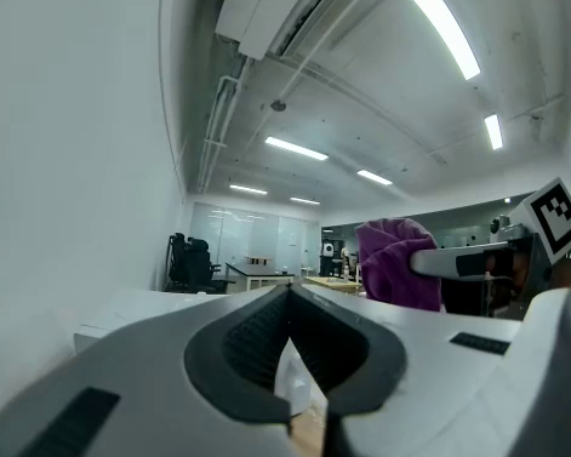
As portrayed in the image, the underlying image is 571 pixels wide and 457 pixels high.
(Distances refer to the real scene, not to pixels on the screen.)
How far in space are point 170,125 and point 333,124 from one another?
2.950 metres

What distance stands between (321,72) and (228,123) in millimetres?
1444

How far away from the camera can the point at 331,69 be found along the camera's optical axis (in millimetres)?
1809

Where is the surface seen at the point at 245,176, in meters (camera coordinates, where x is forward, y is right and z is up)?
(5.765, -1.331, 1.706)

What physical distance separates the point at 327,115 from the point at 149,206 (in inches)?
125.39

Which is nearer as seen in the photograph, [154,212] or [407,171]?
[154,212]

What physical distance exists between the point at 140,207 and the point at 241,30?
1719mm

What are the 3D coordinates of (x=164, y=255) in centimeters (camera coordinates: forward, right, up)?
(284.4, -207.7, -51.9)

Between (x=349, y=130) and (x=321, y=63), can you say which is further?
(x=349, y=130)

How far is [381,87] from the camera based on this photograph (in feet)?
6.483

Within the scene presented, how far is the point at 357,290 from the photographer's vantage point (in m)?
2.194

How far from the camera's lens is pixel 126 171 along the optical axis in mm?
837

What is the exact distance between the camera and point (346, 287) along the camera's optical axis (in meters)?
2.175

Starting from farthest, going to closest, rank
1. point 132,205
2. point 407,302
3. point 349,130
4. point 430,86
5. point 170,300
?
point 349,130 → point 430,86 → point 132,205 → point 170,300 → point 407,302

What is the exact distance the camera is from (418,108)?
2.201 metres

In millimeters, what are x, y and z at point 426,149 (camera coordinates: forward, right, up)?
(3240, 3182, 1651)

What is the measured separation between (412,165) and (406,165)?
178mm

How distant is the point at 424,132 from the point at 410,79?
1484 mm

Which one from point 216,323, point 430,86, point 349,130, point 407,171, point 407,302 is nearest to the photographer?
point 216,323

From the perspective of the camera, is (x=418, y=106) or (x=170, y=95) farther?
(x=418, y=106)

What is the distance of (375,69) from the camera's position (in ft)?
5.568

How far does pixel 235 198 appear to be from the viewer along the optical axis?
5.722 metres

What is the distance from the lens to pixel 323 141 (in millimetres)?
3843
